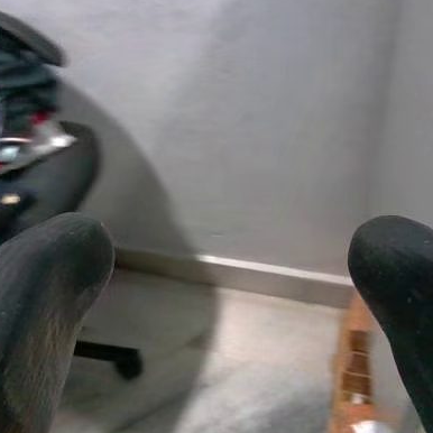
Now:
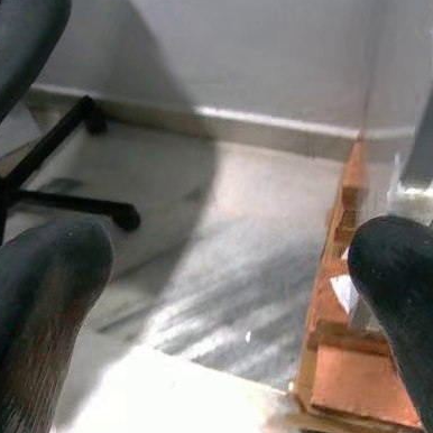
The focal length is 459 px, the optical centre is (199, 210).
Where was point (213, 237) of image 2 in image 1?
[218, 385]
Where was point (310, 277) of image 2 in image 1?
[321, 428]
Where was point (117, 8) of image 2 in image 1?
[135, 167]
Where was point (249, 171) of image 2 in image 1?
[251, 317]
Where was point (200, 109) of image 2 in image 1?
[202, 256]
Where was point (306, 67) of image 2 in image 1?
[305, 221]
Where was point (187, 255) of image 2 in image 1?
[192, 404]
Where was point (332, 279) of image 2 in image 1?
[353, 426]
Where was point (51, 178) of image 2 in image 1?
hidden
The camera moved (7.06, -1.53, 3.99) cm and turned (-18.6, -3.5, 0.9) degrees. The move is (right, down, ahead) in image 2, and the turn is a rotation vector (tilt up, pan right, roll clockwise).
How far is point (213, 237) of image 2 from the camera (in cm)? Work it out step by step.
Match in image 1: (218, 385)
Lens distortion: small
Without the rotation = (218, 385) rotated by (18.6, 3.5, -0.9) degrees = (246, 228)
Disparity in x = 246 - 213 = 33 px
Pixels from centre = 246 - 199 = 47 px
Depth = (focal length * move right - pixels from centre * move ahead) / disparity = (459 * 7.06 - 47 * 3.99) / 33 = (3240.54 - 187.53) / 33 = 3053.01 / 33 = 92.5 cm
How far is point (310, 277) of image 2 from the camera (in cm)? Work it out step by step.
Match in image 1: (321, 428)
Lens distortion: small
Without the rotation = (321, 428) rotated by (18.6, 3.5, -0.9) degrees = (341, 265)
Disparity in x = 341 - 310 = 31 px
Pixels from centre = 341 - 199 = 142 px
Depth = (focal length * move right - pixels from centre * move ahead) / disparity = (459 * 7.06 - 142 * 3.99) / 31 = (3240.54 - 566.58) / 31 = 2673.96 / 31 = 86.3 cm
